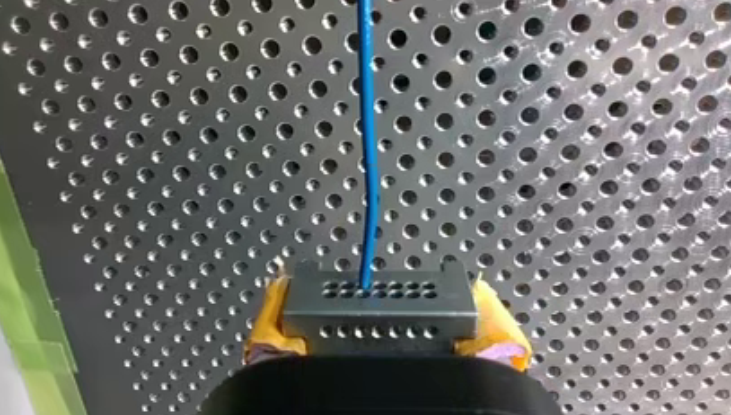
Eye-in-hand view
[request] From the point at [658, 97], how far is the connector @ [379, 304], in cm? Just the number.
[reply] 20
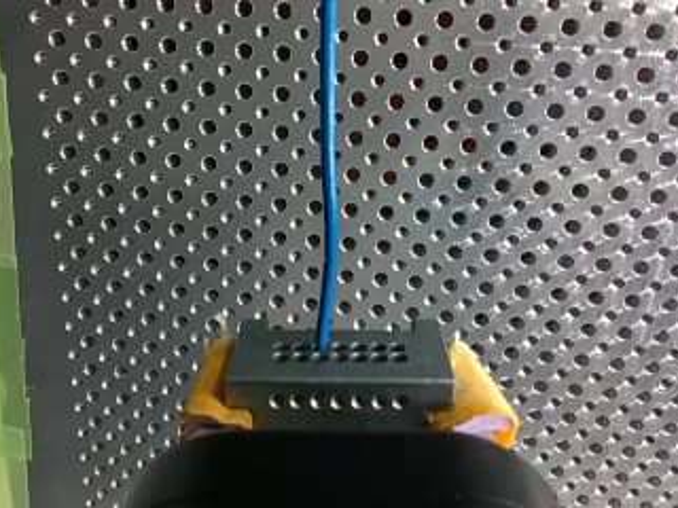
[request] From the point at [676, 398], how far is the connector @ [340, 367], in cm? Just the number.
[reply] 34
